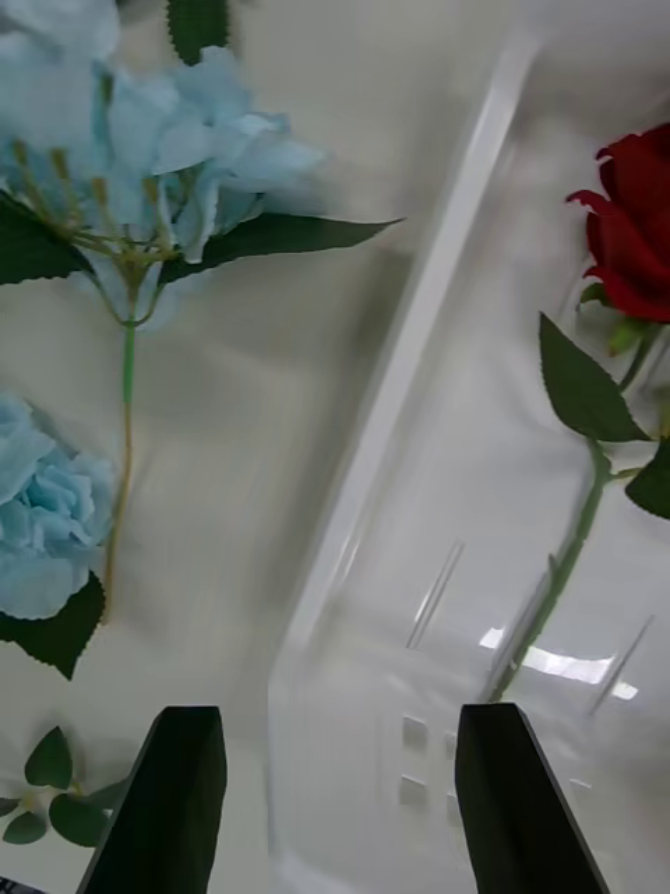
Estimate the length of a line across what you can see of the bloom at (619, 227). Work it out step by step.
Real span ≈ 6.1 cm
Edge pixels: (619, 141), (619, 309)
Apparent span = 309 − 141 = 168 px
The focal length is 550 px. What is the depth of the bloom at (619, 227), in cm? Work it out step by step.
Depth = focal length × real span ÷ apparent span = 550 × 6.1 ÷ 168 = 20.0 cm
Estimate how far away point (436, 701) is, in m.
0.315
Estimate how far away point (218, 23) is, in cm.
24.5
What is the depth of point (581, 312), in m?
0.251
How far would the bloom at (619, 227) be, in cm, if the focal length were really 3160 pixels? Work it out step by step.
Depth = focal length × real span ÷ apparent span = 3160 × 6.1 ÷ 168 = 114.7 cm
